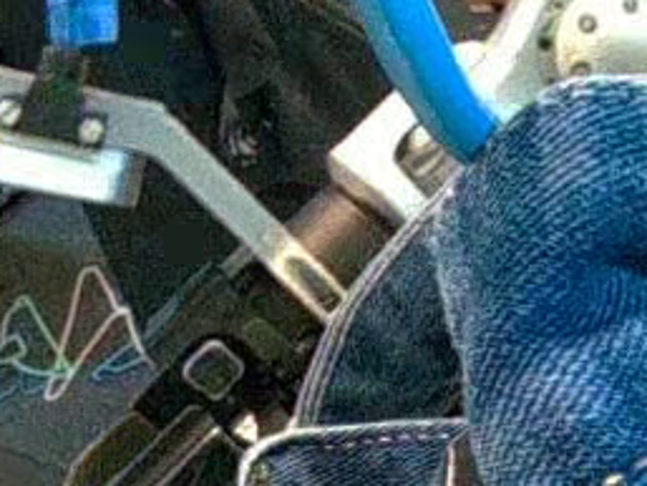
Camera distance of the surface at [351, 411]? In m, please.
Depth: 0.144 meters.
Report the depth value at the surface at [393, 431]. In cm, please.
Its depth is about 12.2 centimeters.
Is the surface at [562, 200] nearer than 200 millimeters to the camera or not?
Yes.
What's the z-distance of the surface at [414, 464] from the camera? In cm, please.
The camera is 12.0 centimeters from the surface at [414, 464].
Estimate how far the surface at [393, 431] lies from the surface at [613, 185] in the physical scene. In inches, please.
2.0 inches
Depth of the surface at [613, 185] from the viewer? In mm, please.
Its depth is about 83 millimeters.
